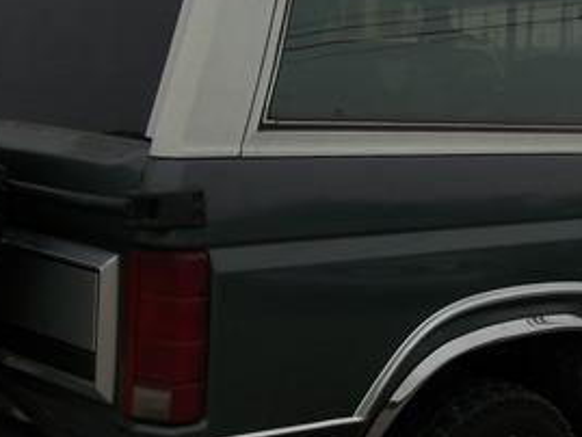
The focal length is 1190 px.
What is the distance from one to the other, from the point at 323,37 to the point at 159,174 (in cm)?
64

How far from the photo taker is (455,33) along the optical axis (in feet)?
10.7

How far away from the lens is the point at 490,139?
3.23m

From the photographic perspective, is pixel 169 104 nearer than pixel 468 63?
Yes

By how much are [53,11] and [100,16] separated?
0.84 ft

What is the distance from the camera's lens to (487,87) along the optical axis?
3.33 meters

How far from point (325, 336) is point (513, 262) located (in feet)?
2.17

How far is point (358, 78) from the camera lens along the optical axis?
3003mm

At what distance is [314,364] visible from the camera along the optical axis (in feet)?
9.07

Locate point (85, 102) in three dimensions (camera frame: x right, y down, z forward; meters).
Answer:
(-0.51, -0.29, 3.06)

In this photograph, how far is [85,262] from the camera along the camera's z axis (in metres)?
2.67

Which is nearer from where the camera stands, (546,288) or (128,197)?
(128,197)

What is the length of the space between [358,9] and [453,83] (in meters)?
0.38

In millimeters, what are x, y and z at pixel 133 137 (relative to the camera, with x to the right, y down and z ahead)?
(-367, -189, 2828)

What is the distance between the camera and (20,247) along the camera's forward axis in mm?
2869

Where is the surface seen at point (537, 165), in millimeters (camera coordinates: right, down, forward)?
(688, -148, 3292)

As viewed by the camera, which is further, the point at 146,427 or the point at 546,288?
the point at 546,288

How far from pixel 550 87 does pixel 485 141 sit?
0.43 meters

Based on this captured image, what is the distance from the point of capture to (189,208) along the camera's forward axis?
8.29ft

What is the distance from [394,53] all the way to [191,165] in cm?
78

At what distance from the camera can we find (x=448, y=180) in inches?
120
